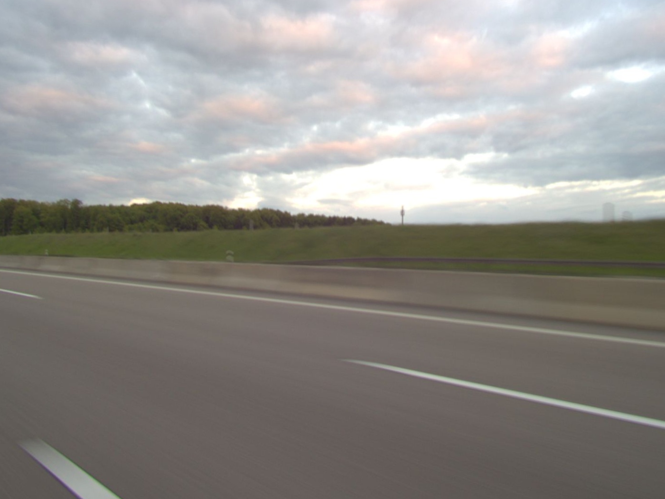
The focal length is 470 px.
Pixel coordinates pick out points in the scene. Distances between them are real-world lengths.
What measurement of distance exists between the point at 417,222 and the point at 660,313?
33.6 meters

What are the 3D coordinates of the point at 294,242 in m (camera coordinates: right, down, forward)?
(-3.91, -0.70, 47.92)

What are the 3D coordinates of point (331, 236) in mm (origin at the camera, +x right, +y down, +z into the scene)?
(-93, -1223, 45598)

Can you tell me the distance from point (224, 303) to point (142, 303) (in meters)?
2.15

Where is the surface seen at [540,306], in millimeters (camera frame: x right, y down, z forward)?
(4012, 1063, 9174)

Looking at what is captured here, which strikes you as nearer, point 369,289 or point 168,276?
point 369,289

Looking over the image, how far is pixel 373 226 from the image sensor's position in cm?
4471

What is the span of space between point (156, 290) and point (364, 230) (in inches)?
1162

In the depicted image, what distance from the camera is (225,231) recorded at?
58641mm

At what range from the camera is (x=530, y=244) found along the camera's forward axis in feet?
105

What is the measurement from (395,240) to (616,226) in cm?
1606

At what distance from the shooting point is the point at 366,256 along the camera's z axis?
3949cm

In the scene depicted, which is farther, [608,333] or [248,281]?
[248,281]

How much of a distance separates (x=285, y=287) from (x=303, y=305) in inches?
90.9

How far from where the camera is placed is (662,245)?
89.1 feet

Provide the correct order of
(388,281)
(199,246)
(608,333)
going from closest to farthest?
1. (608,333)
2. (388,281)
3. (199,246)

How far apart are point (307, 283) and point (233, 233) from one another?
150 ft

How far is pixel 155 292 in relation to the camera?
15341 millimetres

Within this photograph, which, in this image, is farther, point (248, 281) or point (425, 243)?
point (425, 243)

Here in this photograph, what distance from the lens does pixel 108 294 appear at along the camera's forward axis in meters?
15.0

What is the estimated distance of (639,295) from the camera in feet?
26.8

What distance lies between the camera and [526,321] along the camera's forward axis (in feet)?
29.0

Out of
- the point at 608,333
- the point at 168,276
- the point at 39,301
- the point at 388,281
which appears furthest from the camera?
the point at 168,276
